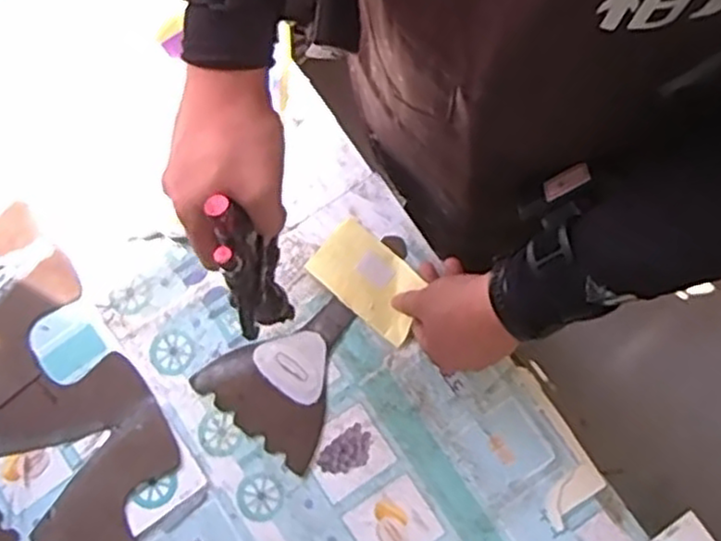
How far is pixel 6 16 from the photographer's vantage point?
2.372 ft

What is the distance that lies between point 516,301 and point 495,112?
0.137 meters

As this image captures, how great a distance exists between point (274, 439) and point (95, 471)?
0.156m

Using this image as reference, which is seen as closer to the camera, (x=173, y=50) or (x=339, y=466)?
(x=339, y=466)

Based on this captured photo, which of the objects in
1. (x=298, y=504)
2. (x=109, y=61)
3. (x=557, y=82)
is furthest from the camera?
(x=109, y=61)

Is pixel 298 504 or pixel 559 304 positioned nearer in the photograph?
pixel 559 304

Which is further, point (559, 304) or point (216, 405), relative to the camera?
point (216, 405)

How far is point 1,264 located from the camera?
67.7 centimetres

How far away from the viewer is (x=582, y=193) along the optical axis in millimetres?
477

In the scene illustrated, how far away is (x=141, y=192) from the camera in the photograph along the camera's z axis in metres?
0.688

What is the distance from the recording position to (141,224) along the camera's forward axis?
680mm

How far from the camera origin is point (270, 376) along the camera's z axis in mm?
648

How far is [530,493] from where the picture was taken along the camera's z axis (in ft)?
2.028

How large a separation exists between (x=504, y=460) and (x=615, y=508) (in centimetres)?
9.8

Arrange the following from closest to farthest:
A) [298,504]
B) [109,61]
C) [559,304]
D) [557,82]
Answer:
1. [557,82]
2. [559,304]
3. [298,504]
4. [109,61]

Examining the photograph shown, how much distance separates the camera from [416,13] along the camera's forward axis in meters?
0.384

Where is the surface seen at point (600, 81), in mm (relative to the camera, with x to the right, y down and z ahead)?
(113, -89, 348)

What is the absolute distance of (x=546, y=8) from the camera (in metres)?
0.303

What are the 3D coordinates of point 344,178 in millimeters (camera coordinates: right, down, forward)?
(-14, -85, 679)

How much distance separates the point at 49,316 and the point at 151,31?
28.5 cm

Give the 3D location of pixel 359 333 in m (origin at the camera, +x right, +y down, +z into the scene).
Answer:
(-0.001, 0.056, 0.648)

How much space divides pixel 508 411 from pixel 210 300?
0.280m

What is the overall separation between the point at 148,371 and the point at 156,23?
1.087 feet
